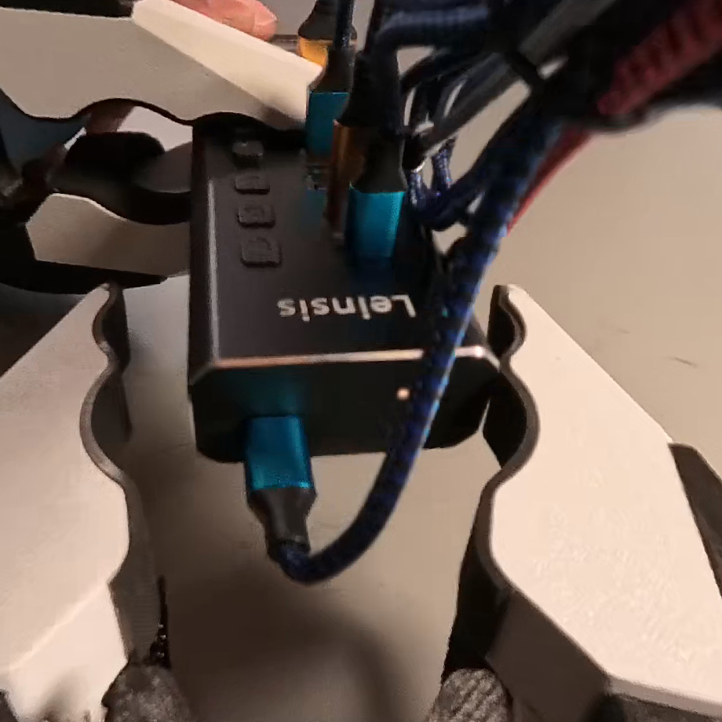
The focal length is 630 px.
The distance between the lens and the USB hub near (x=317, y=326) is 0.103 meters.
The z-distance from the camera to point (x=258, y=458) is 0.098 meters.
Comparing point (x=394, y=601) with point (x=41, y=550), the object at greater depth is point (x=394, y=601).
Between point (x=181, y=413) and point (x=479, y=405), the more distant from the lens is point (x=181, y=413).
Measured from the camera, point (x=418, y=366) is 0.101 meters away.
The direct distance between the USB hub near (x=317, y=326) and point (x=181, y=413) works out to 0.136 meters.
